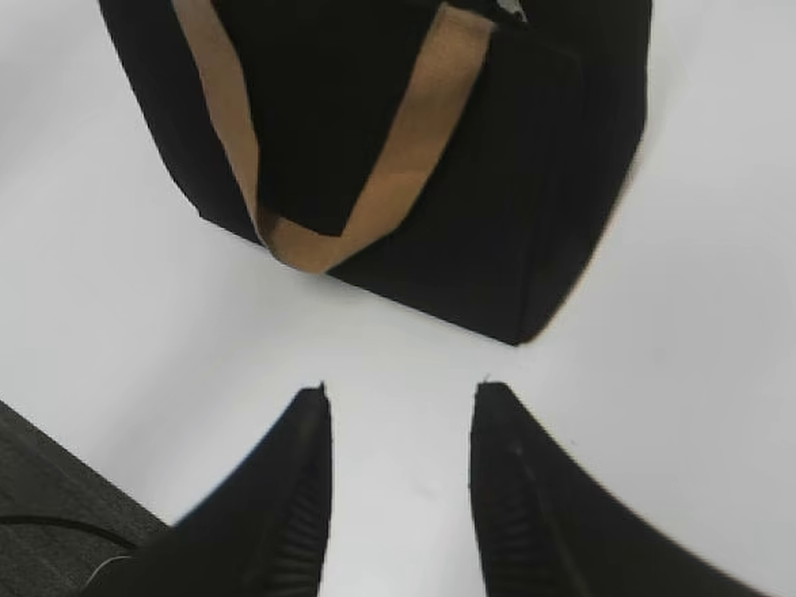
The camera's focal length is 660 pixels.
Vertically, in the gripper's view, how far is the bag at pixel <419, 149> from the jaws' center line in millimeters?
12 mm up
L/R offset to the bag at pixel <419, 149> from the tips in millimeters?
12 mm to the right
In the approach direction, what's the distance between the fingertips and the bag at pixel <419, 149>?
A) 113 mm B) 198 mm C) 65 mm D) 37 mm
B) 198 mm
